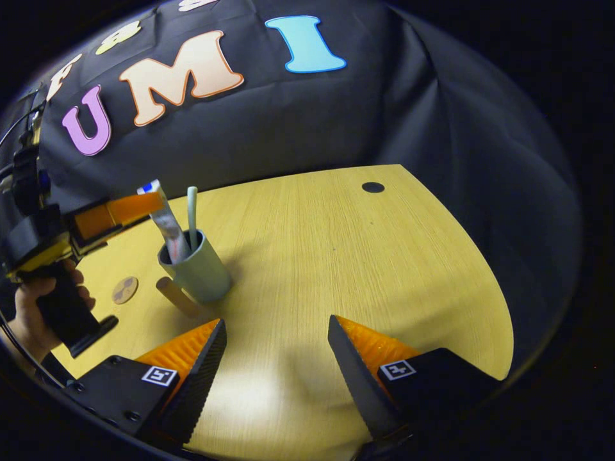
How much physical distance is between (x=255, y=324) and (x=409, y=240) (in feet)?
0.958

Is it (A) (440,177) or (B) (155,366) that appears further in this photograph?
(A) (440,177)

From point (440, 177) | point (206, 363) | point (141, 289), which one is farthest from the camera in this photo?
point (440, 177)

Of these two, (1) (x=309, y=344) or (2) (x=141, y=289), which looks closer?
(1) (x=309, y=344)

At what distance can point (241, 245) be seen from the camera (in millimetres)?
379

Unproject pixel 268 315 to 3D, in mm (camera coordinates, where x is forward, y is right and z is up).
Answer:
(253, -49, -132)

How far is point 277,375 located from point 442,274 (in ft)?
0.929

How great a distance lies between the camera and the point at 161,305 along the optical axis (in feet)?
0.882

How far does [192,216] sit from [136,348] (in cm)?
27.8

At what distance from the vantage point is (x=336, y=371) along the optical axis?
7.12 inches

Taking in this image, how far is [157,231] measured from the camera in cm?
46.8

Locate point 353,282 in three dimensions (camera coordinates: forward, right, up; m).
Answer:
(0.282, 0.069, -0.084)

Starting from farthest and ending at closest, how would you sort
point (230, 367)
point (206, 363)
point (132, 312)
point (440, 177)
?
point (440, 177) → point (132, 312) → point (230, 367) → point (206, 363)

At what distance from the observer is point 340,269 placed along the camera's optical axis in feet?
0.998

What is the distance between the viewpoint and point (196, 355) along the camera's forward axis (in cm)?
8.2

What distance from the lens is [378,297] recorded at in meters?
0.256

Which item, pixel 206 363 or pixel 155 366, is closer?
pixel 155 366

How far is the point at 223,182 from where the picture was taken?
2.050 ft

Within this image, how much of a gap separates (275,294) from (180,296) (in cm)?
13.3

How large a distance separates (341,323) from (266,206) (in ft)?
1.305

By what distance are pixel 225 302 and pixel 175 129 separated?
1.941 feet

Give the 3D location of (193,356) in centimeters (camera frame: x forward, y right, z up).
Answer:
(7.9, -5.9, -8.0)

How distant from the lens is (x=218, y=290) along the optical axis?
276 millimetres
